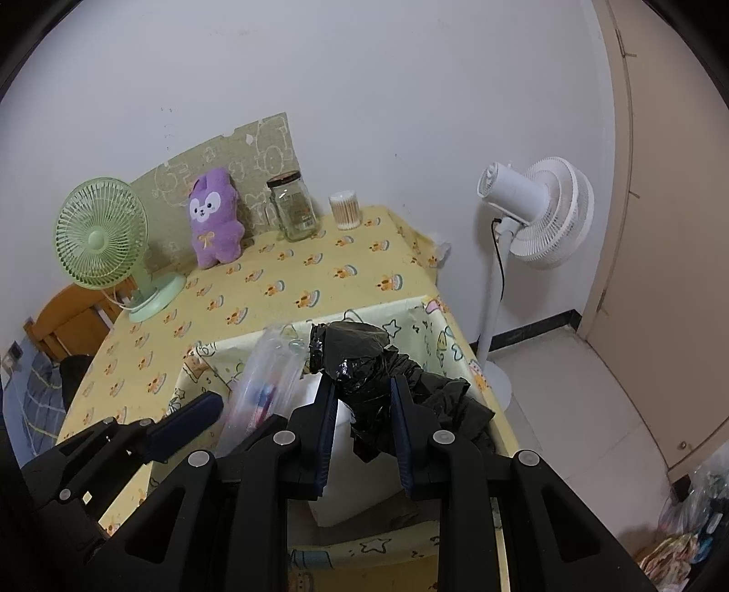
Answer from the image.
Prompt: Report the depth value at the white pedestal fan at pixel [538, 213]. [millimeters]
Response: 516 mm.

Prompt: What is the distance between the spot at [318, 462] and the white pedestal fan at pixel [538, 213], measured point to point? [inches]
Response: 26.0 in.

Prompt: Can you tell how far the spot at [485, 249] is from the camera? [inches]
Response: 31.3 in.

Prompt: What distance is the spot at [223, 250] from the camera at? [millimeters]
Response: 556 mm.

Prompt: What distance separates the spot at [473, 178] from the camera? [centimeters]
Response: 65.0 cm.

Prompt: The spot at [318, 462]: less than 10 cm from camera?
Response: Yes.

